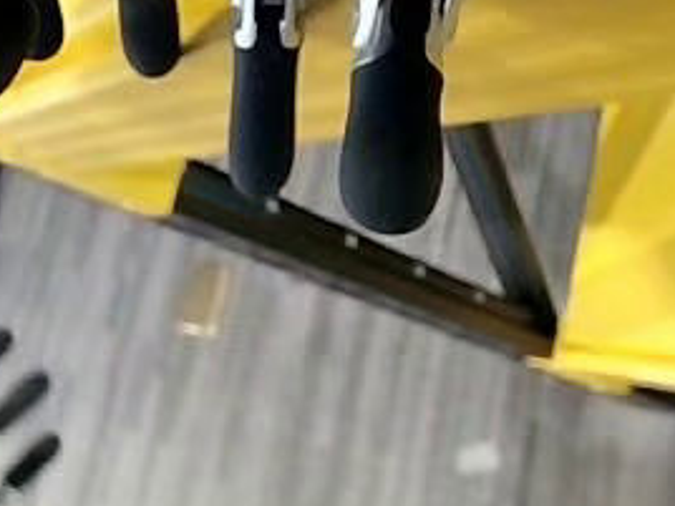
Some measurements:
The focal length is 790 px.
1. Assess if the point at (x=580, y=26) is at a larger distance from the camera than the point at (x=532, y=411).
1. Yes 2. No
2
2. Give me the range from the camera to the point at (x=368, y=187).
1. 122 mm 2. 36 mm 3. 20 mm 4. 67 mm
1
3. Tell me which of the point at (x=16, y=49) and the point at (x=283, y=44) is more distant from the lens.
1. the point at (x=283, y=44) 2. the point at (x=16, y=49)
1
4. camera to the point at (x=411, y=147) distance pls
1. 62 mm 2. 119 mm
2
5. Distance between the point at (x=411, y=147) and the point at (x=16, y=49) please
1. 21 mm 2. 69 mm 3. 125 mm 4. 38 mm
2
